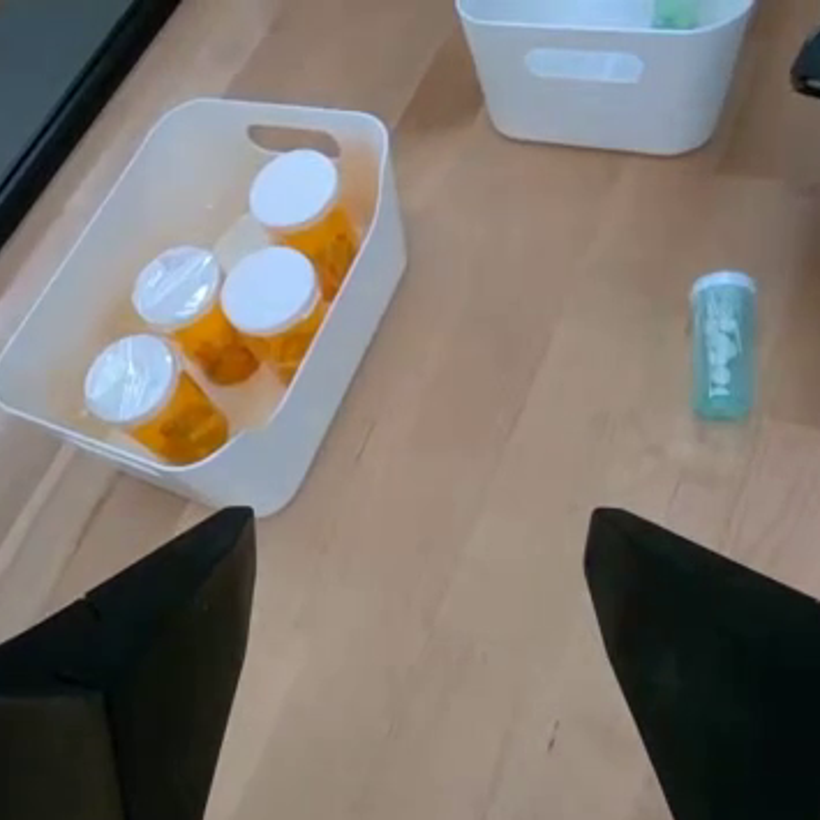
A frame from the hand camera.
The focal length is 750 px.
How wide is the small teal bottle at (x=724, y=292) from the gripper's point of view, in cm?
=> 2.5 cm.
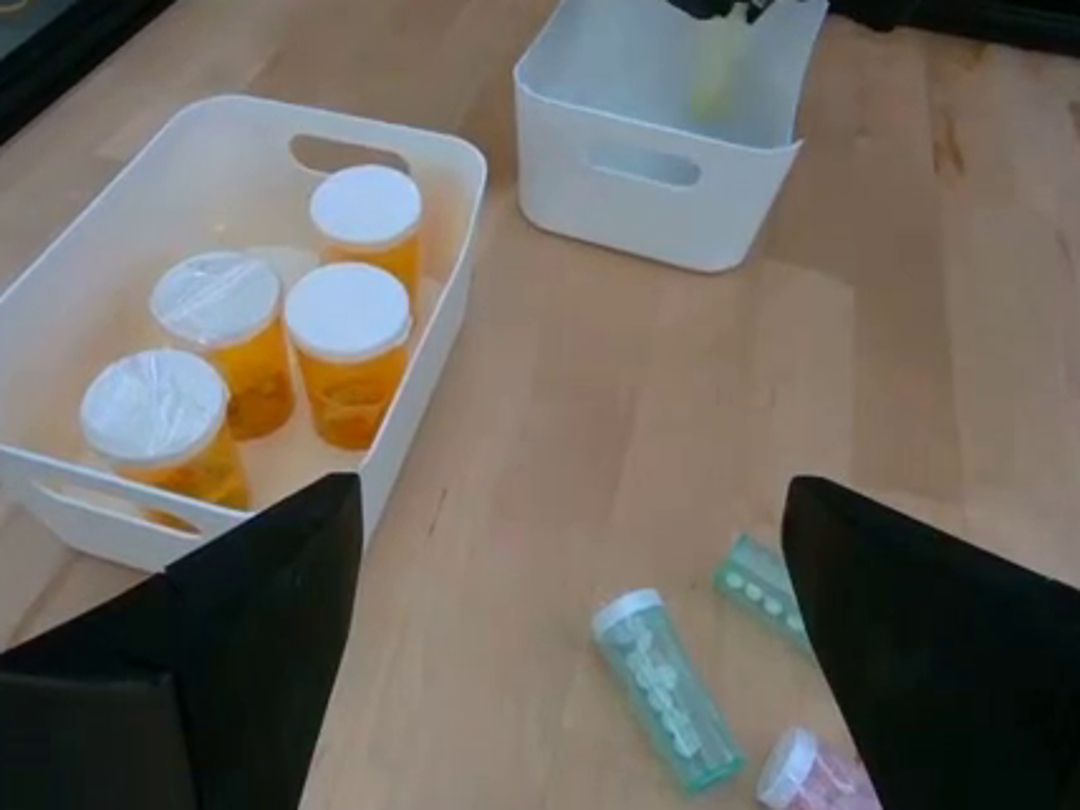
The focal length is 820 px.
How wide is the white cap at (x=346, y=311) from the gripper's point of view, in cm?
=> 4.3 cm.
